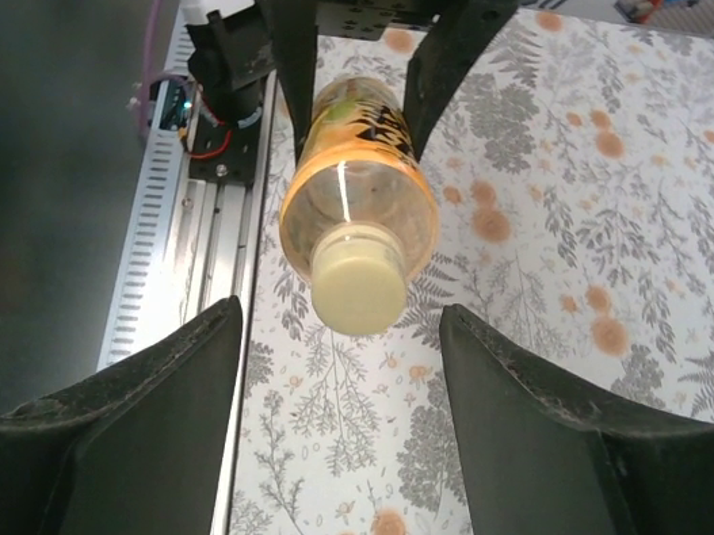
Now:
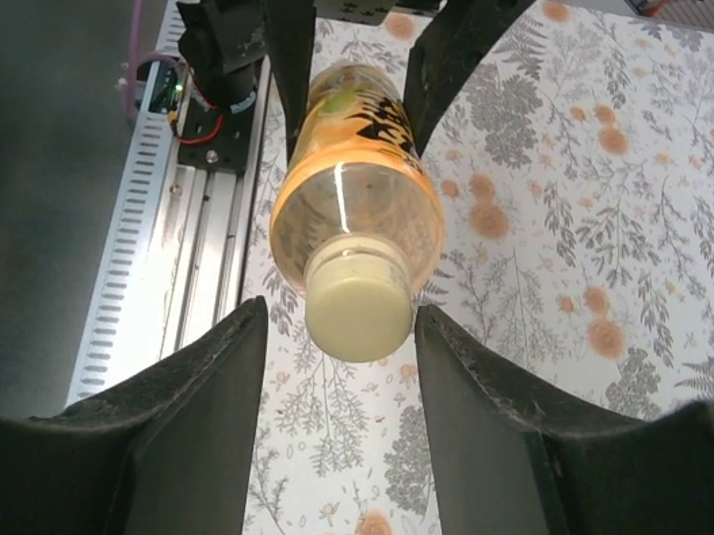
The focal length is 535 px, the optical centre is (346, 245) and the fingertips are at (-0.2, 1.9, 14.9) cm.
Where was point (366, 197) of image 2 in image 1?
[370, 199]
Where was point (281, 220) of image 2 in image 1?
[289, 216]
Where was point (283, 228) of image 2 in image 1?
[292, 224]
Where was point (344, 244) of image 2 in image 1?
[346, 231]
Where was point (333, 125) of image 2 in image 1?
[336, 130]
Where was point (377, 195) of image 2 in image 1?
[380, 197]
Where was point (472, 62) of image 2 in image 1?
[462, 71]
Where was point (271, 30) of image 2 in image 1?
[277, 48]
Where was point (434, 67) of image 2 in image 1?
[428, 76]
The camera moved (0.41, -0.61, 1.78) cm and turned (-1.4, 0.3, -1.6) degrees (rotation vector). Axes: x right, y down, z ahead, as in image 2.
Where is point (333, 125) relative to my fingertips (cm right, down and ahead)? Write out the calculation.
In image 1: (336, 130)
Lens distortion: too large to triangulate
Depth by eye ≈ 20.2 cm
Right of the camera = (x - centre x) · depth / focal length = (333 - 346) · 20.2 / 535 = -0.5 cm
Down from the camera = (y - centre y) · depth / focal length = (125 - 245) · 20.2 / 535 = -4.5 cm
Offset = (right, down, depth) - fingertips = (-0.5, -4.5, 20.2) - (-0.2, 1.9, 14.9) = (-0.3, -6.4, 5.3) cm
Would closing now pinch that exact spot? no
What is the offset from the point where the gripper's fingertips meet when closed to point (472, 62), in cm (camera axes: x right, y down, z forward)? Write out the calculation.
In image 1: (462, 71)
Lens distortion: small
Without the rotation = (462, 71) rotated by (1.4, -0.3, 1.6) degrees = (465, 60)
Disparity in x = 465 - 472 = -7 px, too small to triangulate
Depth by eye ≈ 22.6 cm
Right of the camera = (x - centre x) · depth / focal length = (472 - 346) · 22.6 / 535 = 5.3 cm
Down from the camera = (y - centre y) · depth / focal length = (62 - 245) · 22.6 / 535 = -7.7 cm
Offset = (right, down, depth) - fingertips = (5.3, -7.7, 22.6) - (-0.2, 1.9, 14.9) = (5.5, -9.6, 7.7) cm
Would closing now pinch that exact spot? no
